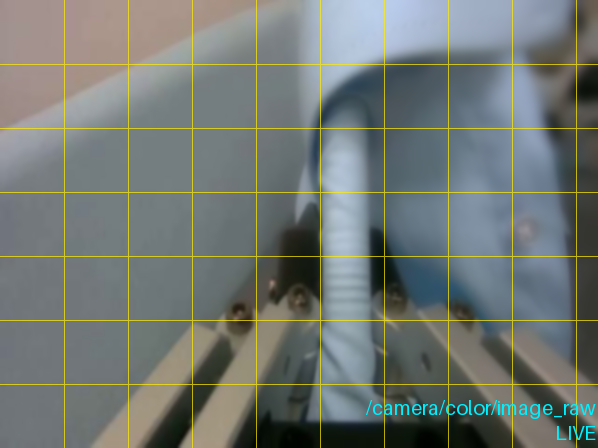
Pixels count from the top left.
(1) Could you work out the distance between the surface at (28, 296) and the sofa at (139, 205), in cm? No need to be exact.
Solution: 17
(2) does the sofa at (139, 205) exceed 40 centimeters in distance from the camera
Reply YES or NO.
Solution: YES
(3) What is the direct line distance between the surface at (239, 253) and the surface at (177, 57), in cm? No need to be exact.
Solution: 32
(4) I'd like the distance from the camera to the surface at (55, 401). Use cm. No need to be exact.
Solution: 42
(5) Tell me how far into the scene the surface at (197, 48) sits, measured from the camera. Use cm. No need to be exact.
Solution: 60
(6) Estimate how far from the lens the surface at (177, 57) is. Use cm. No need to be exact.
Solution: 57
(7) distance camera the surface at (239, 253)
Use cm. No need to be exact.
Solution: 67
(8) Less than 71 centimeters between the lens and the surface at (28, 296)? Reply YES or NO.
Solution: YES
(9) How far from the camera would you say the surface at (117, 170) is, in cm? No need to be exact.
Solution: 47
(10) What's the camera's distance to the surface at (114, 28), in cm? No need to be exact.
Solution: 56
